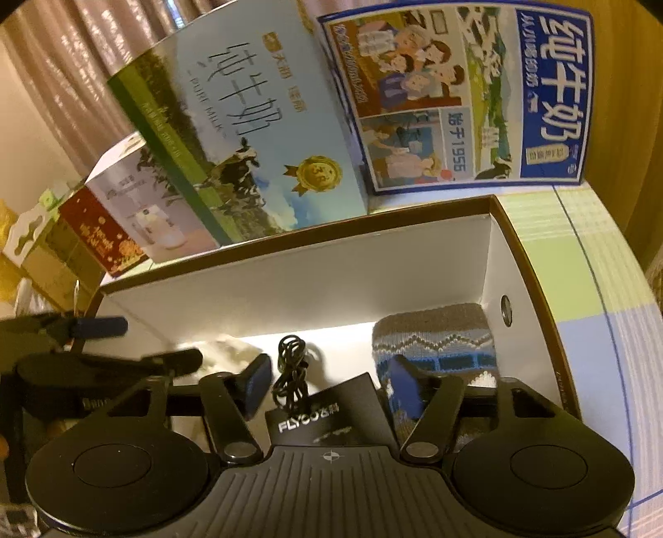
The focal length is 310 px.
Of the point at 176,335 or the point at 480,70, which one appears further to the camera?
the point at 176,335

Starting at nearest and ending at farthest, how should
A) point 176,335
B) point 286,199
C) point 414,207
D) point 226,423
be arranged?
1. point 226,423
2. point 414,207
3. point 176,335
4. point 286,199

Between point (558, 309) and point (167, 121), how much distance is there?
16.11 inches

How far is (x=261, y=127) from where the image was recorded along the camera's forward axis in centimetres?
26.3

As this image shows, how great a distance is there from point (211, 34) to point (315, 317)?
10.39 inches

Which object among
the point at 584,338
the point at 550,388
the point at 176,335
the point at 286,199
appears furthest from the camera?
the point at 286,199

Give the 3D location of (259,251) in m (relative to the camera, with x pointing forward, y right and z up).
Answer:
(0.199, -0.046, 0.023)

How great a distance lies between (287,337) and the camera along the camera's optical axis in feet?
0.836

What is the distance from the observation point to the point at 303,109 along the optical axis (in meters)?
0.249

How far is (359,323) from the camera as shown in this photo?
26.4cm

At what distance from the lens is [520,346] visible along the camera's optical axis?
5.92 inches

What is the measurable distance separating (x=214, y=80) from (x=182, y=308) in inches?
8.22

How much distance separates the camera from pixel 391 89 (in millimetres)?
257

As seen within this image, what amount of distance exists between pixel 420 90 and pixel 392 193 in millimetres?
137

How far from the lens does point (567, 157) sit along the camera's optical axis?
260 mm

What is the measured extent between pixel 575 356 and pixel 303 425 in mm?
219

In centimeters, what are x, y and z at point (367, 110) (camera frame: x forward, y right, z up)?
(28.1, 3.8, 18.1)

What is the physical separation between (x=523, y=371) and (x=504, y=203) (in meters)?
0.233

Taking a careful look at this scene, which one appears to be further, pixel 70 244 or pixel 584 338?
pixel 70 244

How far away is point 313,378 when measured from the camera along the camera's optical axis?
0.823ft

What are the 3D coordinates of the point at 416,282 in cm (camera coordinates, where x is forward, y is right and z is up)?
(21.8, 6.2, 0.3)

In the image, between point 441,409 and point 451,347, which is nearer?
point 441,409

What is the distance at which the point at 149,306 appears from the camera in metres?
0.259
